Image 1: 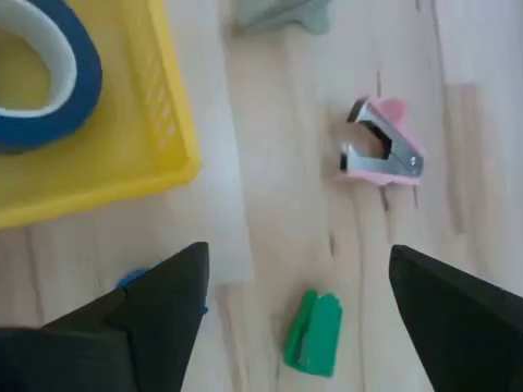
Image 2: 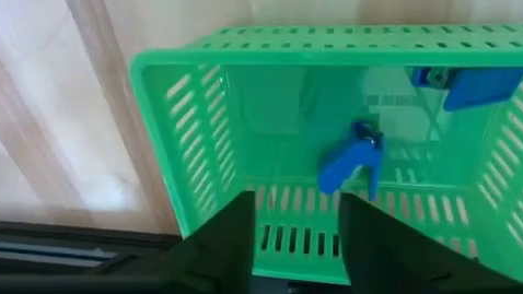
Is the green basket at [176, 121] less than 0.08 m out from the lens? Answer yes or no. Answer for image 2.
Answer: no
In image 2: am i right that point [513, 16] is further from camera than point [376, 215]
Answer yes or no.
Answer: yes
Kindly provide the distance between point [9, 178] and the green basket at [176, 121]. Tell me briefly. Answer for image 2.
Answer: Estimated: 0.181 m.
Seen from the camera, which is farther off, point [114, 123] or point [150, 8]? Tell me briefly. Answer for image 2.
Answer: The farther one is point [114, 123].
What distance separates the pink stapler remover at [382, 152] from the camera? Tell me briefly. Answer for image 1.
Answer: Roughly 0.188 m.
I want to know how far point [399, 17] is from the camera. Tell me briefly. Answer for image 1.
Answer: Roughly 0.201 m.
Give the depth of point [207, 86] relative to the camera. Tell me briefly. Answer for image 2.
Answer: Maybe 0.152 m.
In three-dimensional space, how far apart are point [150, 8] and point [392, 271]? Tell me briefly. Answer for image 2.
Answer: Somewhere around 0.139 m.
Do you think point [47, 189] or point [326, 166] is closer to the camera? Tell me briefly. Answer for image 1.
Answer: Going with point [47, 189].
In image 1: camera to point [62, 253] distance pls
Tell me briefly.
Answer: Around 0.157 m.
